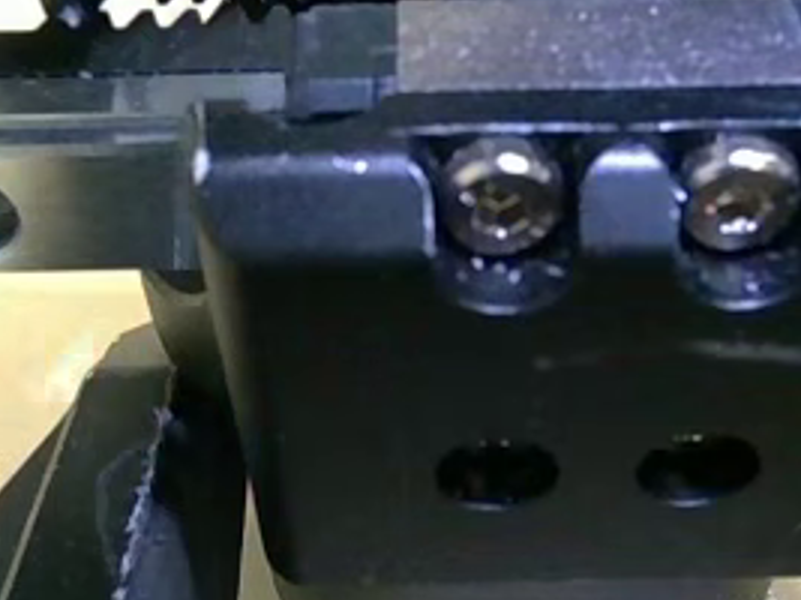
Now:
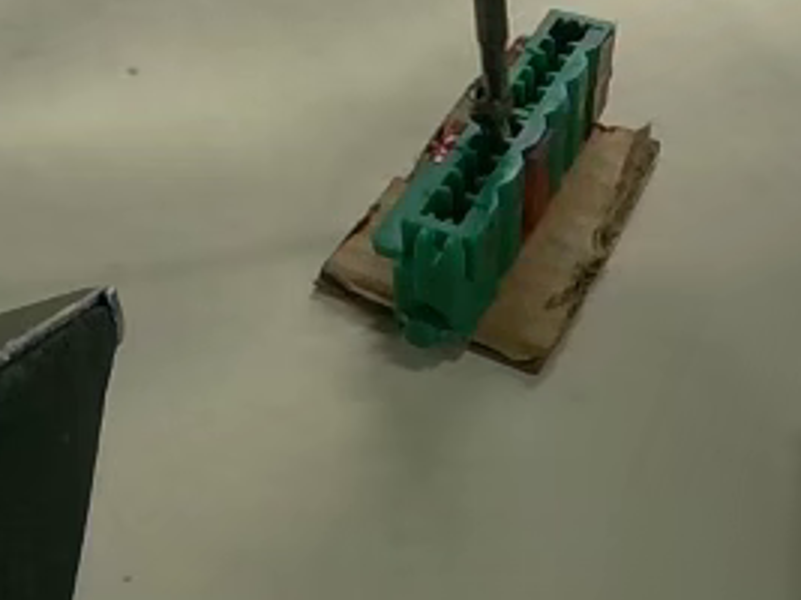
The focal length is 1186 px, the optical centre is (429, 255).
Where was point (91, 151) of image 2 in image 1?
hidden
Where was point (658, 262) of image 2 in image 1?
out of view
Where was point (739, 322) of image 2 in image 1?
out of view
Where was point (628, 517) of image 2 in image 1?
out of view
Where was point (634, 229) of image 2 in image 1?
out of view
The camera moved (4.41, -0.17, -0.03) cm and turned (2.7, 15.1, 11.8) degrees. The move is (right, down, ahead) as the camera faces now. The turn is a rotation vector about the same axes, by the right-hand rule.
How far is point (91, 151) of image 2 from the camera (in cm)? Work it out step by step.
Same point in image 1: hidden, so can't triangulate
Depth ≈ 15.0 cm
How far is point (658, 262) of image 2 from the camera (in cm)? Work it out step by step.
Same point in image 1: out of view, so can't triangulate
Depth ≈ 13.6 cm
